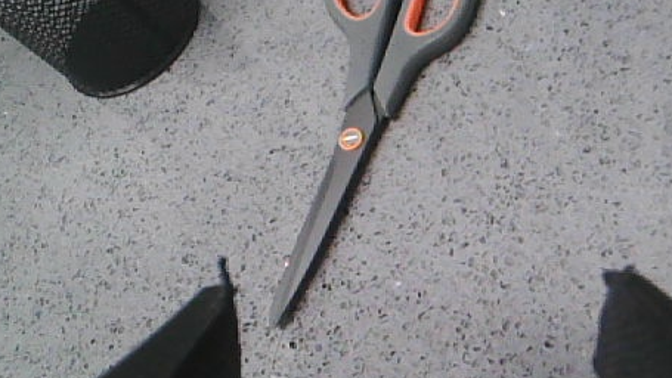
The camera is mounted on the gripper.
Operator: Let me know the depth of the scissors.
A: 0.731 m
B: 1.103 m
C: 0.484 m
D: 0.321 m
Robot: D
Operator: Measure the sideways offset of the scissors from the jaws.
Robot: 0.012 m left
